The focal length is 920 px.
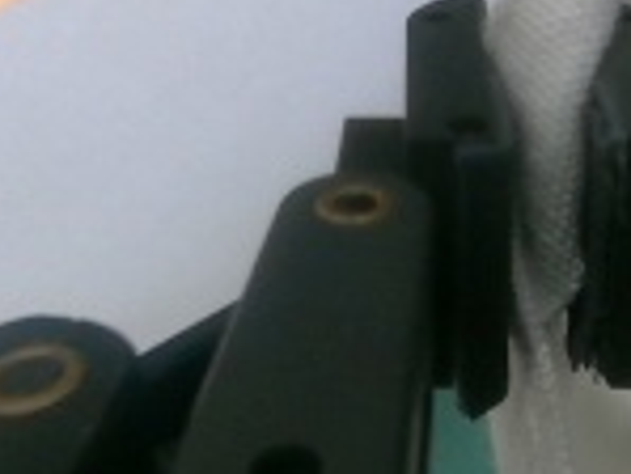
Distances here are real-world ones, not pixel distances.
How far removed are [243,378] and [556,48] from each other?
2.09 inches

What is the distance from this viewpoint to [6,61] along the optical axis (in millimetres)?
332

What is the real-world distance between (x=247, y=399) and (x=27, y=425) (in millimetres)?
15

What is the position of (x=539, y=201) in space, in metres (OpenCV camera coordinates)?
(0.024, -0.004, 0.095)

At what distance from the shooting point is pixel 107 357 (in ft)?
0.229

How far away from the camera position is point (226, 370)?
64mm

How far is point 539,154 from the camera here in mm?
95

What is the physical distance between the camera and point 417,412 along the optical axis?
0.200ft

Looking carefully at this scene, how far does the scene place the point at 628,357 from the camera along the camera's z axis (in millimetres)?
89

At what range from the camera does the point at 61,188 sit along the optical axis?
0.291 meters

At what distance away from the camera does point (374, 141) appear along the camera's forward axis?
0.096 metres

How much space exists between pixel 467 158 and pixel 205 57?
245 millimetres

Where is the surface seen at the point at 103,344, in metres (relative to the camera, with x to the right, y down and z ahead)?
(-0.015, 0.008, 0.071)

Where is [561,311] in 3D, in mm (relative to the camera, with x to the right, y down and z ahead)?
(26, 8, 96)

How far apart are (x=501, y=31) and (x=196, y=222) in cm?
18.2

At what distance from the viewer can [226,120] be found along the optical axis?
297 mm

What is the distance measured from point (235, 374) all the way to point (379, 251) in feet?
0.056
